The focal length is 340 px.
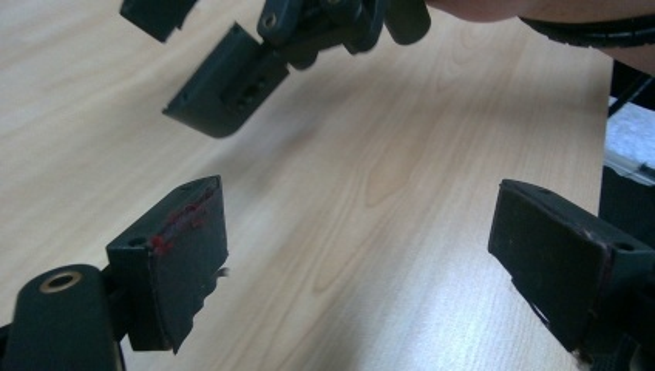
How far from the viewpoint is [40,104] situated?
21.6 centimetres

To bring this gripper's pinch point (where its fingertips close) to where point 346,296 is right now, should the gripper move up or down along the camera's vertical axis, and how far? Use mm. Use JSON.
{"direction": "down", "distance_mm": 47}

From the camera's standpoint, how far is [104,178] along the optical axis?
0.620 ft

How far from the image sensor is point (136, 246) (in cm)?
6.2

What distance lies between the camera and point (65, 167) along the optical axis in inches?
7.49

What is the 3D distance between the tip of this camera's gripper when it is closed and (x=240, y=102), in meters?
0.054

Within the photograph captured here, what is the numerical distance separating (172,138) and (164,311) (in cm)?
16.8

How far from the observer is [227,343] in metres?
0.147

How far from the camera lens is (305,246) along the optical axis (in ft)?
0.585

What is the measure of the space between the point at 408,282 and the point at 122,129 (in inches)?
7.68

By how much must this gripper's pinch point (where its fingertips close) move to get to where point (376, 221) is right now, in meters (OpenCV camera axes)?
(0.018, 0.013, 0.078)

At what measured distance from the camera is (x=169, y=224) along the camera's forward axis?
0.070m

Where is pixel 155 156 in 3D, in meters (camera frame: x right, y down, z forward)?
(-0.104, -0.017, 0.201)

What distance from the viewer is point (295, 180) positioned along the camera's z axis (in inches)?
7.95

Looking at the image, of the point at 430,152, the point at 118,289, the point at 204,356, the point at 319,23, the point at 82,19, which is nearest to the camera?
the point at 118,289

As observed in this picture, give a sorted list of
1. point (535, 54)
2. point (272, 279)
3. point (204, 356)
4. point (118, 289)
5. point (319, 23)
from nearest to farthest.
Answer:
1. point (118, 289)
2. point (319, 23)
3. point (204, 356)
4. point (272, 279)
5. point (535, 54)

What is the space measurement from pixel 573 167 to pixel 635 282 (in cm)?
20.6

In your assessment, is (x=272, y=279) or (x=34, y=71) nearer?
(x=272, y=279)

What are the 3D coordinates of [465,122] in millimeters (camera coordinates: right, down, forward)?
(102, -46, 247)

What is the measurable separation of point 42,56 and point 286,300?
0.829 feet

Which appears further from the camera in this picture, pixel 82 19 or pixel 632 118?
pixel 632 118

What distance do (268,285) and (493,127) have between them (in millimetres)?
196

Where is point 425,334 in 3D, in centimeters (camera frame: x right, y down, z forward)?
(4.6, 7.1, 15.9)

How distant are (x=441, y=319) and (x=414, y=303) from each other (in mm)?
14

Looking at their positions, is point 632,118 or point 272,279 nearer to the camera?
point 272,279

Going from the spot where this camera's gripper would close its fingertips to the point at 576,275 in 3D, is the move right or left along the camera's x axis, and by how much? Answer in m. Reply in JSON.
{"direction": "right", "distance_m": 0.043}

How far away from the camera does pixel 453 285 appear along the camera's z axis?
17.4cm
